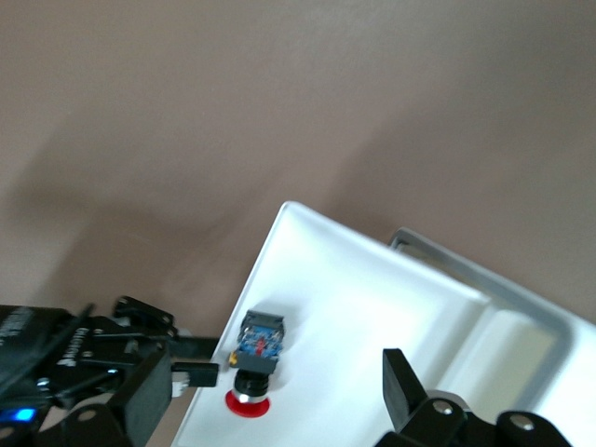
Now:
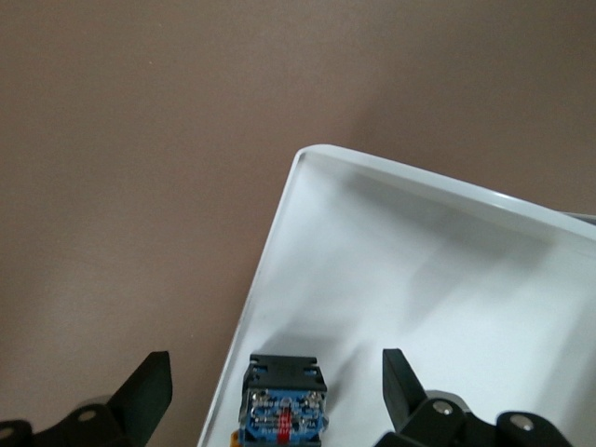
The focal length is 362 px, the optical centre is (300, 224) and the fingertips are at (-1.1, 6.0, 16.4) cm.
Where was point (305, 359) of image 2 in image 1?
[277, 316]
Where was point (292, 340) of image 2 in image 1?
[271, 305]
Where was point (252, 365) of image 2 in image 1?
[247, 315]
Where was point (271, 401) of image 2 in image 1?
[255, 332]
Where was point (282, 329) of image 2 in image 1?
[266, 298]
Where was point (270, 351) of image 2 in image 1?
[258, 309]
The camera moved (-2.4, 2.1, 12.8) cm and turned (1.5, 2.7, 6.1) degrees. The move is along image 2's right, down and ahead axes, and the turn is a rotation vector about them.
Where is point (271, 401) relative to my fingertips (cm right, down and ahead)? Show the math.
Same point in image 1: (255, 332)
Lens distortion: small
With the camera's turn undone = (255, 332) rotated by (-1.5, -2.7, -6.1) degrees = (250, 348)
Disparity in y = 348 − 401 = -53 px
Pixels from centre = 348 − 224 = 124 px
Depth = (focal length × move down − pixels from centre × move ahead) ÷ disparity = (362 × 2.1 − 124 × 12.8) ÷ (-53) = (760.2 − 1587.2) ÷ (-53) = -827 ÷ (-53) = 15.6 cm
Right of the camera = (x − centre x) × depth ÷ focal length = (271 − 300) × 15.6 ÷ 362 = -1.2 cm
Down from the camera = (y − centre y) × depth ÷ focal length = (401 − 224) × 15.6 ÷ 362 = 7.6 cm
Offset = (right, down, depth) − fingertips = (-1.2, 7.6, 15.6) − (-1.1, 6.0, 16.4) = (-0.1, 1.6, -0.8) cm
Is that point where the fingertips would close? maybe
